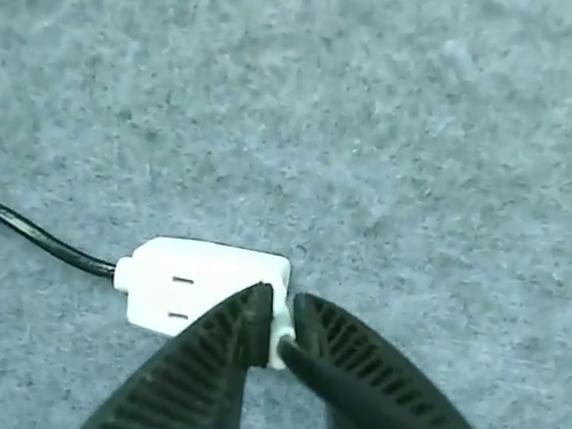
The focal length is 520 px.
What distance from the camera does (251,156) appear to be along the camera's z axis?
0.169 meters

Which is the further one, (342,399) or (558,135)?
(558,135)

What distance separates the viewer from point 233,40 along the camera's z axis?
0.160 m

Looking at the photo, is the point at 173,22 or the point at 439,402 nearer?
the point at 439,402

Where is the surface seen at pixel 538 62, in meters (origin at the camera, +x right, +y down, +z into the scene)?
(0.074, -0.045, 0.148)

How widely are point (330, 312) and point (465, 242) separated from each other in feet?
0.223

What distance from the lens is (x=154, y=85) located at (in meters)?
0.167

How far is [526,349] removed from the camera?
17.3 centimetres

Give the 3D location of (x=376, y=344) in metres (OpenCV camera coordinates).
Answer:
(0.019, 0.027, 0.106)

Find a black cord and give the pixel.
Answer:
[21, 231]

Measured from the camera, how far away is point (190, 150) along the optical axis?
17.1cm

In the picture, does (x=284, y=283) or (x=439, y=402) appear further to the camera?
(x=284, y=283)

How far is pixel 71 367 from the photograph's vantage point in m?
0.200

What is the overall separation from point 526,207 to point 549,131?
24mm

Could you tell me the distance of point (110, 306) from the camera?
0.191 metres

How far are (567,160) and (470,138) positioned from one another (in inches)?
1.20

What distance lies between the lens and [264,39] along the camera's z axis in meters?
0.158
